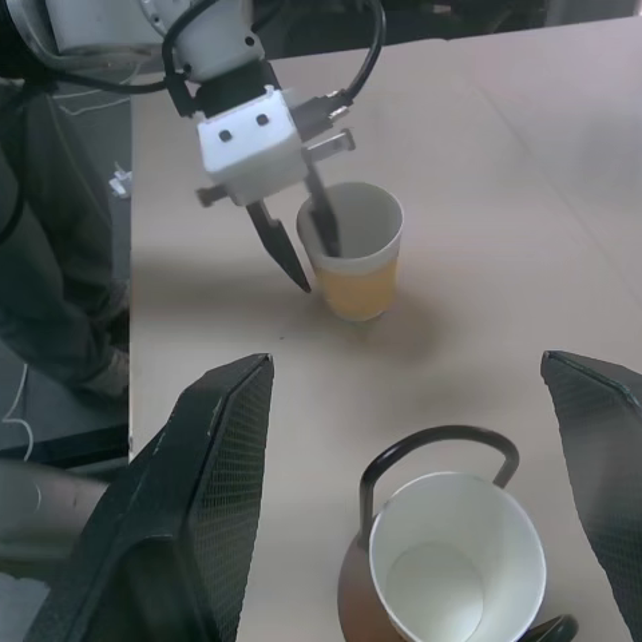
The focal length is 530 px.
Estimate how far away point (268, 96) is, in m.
0.270
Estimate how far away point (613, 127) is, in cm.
56.7
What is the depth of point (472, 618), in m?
0.284
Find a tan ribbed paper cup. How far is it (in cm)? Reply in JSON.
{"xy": [357, 280], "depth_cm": 36.1}
